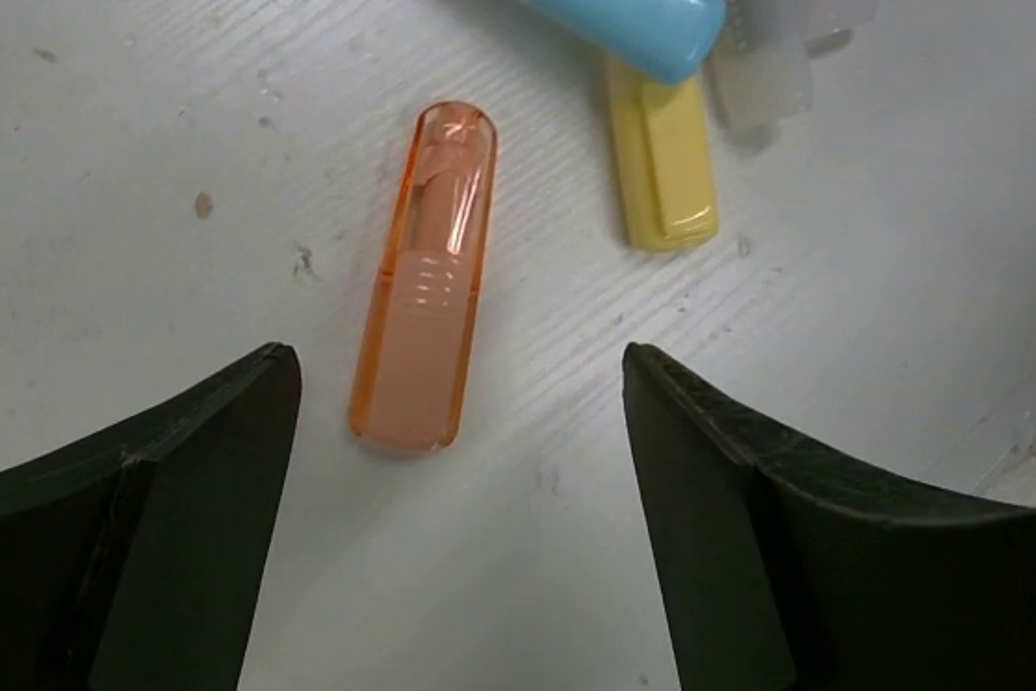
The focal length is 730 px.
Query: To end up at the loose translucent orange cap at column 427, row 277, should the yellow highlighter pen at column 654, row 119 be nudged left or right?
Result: left
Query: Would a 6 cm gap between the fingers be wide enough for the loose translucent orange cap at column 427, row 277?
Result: yes
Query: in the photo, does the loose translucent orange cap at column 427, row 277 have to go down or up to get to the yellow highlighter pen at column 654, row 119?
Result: up
